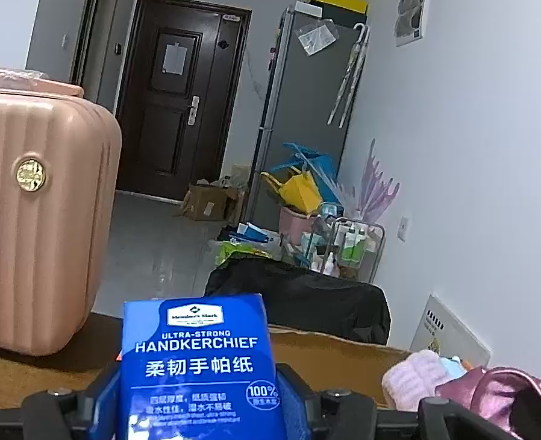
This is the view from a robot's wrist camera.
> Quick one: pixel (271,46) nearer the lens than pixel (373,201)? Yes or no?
no
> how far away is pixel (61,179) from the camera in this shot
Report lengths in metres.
0.32 metres
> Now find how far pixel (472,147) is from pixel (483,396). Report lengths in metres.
1.39 metres
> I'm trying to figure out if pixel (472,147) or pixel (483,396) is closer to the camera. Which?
pixel (483,396)
